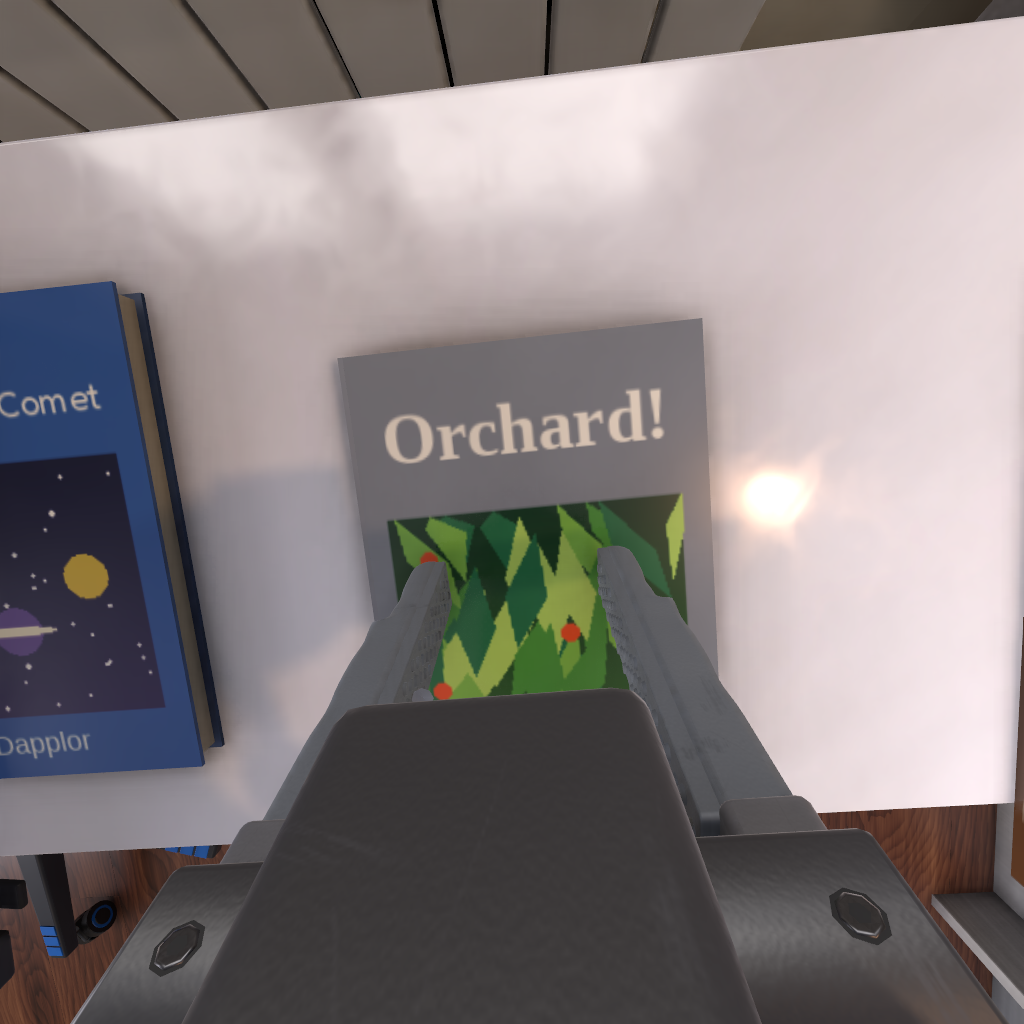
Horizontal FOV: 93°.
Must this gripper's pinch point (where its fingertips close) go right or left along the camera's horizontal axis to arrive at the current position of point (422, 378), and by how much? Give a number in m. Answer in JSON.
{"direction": "left", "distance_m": 0.036}

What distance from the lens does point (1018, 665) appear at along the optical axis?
0.648ft

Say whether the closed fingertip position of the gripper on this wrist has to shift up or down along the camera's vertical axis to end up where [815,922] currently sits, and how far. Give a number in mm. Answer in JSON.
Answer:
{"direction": "down", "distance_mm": 17}

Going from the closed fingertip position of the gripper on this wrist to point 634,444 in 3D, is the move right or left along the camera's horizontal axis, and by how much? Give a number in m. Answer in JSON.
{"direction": "right", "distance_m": 0.041}

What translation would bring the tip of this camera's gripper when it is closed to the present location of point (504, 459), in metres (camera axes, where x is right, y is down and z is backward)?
(-0.007, -0.041, -0.011)

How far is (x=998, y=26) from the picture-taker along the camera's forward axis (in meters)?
0.167

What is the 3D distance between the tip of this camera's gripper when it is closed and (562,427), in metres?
0.055

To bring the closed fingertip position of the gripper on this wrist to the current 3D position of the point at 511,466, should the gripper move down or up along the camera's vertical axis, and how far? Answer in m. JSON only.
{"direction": "up", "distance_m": 0.039}

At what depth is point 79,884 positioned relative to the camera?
103.5 centimetres

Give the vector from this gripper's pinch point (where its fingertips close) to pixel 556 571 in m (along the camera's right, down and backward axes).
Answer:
(0.013, 0.000, -0.016)

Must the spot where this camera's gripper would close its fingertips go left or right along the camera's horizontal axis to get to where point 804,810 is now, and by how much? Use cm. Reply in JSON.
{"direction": "right", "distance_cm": 3.6}

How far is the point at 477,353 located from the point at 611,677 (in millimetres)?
132

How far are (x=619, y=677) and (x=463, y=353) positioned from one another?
5.33 inches

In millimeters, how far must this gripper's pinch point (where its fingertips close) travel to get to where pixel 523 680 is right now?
49

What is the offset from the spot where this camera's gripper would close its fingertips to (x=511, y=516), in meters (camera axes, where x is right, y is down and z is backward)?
(-0.004, -0.020, -0.014)

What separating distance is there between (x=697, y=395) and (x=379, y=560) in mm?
132

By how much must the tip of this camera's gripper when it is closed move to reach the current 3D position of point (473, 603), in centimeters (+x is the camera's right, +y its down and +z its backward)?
(-1.9, 1.3, -1.9)

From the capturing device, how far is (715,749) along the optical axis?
78 millimetres

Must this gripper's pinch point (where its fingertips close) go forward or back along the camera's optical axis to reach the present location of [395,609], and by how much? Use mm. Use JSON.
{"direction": "back", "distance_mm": 31}

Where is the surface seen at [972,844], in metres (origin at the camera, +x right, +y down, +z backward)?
(0.903, 0.652, -0.953)
